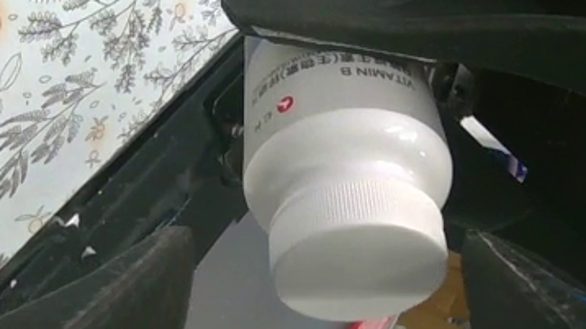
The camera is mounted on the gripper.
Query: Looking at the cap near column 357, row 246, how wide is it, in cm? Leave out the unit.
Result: 3.6
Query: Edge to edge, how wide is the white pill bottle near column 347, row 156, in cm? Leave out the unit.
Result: 4.8
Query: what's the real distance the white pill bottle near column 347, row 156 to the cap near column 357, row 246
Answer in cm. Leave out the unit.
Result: 1.9
